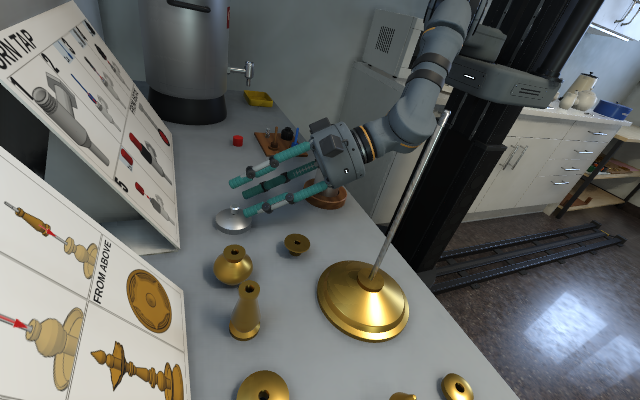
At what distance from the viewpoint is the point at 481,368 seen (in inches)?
15.70

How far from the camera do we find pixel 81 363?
0.662 ft

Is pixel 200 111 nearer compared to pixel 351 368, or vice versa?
pixel 351 368

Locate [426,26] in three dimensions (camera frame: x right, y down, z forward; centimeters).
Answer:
(17.8, -28.9, 49.1)

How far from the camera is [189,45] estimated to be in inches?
28.56

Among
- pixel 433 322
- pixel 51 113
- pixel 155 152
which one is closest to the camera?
pixel 51 113

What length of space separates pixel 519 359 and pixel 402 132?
1.454 metres

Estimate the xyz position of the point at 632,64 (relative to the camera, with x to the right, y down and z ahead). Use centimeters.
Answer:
(301.0, -130.5, 283.7)

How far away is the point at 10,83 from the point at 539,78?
102.9 cm

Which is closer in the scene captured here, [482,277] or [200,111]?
[200,111]

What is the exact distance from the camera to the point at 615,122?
6.813ft

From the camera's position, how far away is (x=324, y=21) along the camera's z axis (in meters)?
1.520

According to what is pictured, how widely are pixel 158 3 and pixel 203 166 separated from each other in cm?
38.7

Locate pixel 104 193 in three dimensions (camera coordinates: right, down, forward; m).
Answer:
(-0.321, -0.010, 0.439)

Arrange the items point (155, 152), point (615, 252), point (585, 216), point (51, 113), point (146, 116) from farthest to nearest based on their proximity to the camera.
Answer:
point (585, 216) → point (615, 252) → point (146, 116) → point (155, 152) → point (51, 113)

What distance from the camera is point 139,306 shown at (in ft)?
0.954

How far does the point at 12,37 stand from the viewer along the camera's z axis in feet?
1.020

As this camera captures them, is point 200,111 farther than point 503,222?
No

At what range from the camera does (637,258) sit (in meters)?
2.390

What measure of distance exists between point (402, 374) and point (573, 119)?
2.208 meters

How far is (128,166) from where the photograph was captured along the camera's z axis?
42.2 cm

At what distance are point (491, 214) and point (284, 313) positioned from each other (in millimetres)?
2438

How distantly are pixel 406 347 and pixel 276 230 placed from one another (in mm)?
282
